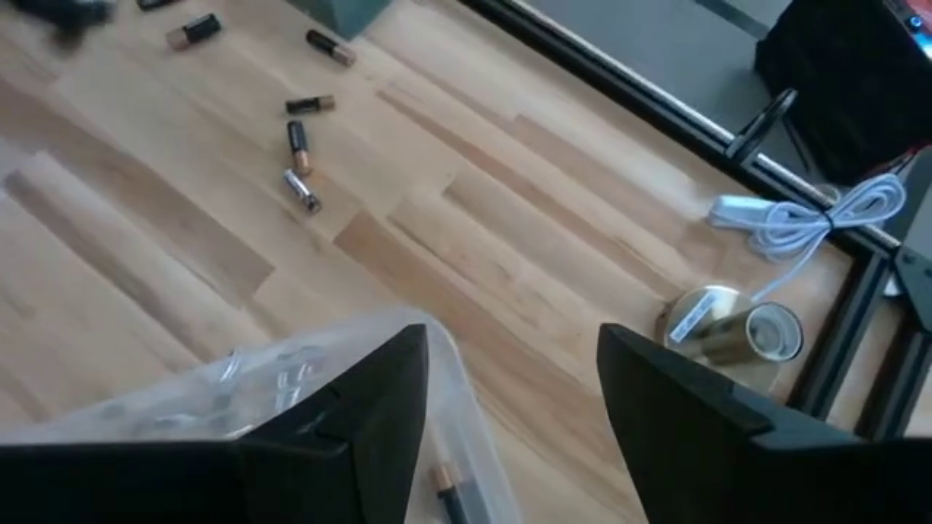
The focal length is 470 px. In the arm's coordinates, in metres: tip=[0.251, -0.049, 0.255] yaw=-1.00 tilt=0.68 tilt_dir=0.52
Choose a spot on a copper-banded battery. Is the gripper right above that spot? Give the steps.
Copper-banded battery: at (322, 42)
Spot straight below the gripper: (475, 397)
Error right in the image ≈ -0.147 m
Error up in the image ≈ 0.321 m
Image right, in the arm's axes = (cos(yaw), sin(yaw)) = (cos(-1.00), sin(-1.00)) = (0.540, -0.841)
Image up, in the arm's axes = (-sin(yaw), cos(yaw)) = (0.841, 0.540)
Move = error right * image right + error up * image up = -0.147 * (0.540, -0.841) + 0.321 * (0.841, 0.540) = (0.191, 0.297) m
New position = tip + move = (0.251, -0.049) + (0.191, 0.297) = (0.442, 0.248) m
Length of the move = sqrt(0.191^2 + 0.297^2) = 0.353 m
Lined up (within 0.02 m)? 0.353 >= 0.02, so no
